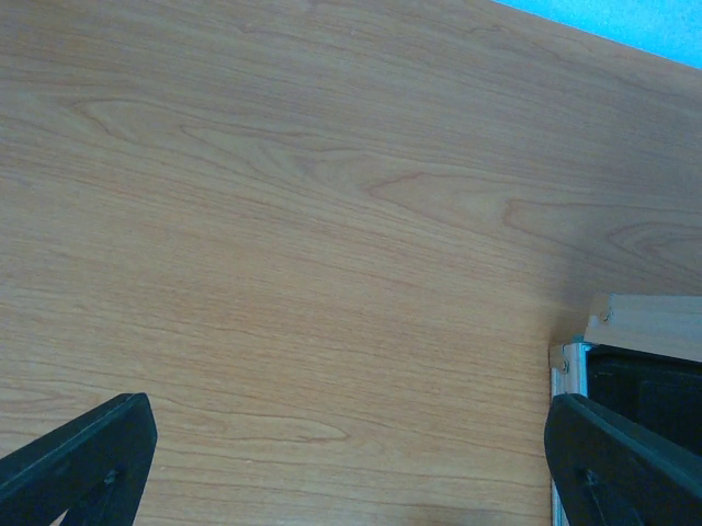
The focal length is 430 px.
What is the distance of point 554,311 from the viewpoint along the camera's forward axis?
312mm

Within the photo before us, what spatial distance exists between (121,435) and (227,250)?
201 mm

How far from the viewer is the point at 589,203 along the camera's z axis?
34.2cm

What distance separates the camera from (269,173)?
294 mm

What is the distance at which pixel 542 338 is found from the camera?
30.5 centimetres

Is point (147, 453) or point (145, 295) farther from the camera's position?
point (145, 295)

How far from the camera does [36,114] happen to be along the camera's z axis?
27.3cm

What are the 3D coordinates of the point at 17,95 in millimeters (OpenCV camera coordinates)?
(-212, -109, 273)

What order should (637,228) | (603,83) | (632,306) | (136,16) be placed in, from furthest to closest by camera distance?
(603,83), (637,228), (136,16), (632,306)

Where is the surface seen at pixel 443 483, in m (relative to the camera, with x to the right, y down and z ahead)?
(0.061, 0.137, 0.268)

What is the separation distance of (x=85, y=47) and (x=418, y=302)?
0.942 ft

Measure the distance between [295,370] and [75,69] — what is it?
0.249 m

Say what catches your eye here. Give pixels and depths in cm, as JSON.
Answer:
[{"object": "table", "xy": [273, 219], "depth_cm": 28.7}]

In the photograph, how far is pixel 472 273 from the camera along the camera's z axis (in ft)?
1.004

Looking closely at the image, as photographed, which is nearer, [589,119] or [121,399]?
[121,399]

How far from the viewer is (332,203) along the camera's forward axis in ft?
0.978

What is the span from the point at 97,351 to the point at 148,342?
0.028m

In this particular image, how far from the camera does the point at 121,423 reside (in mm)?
82
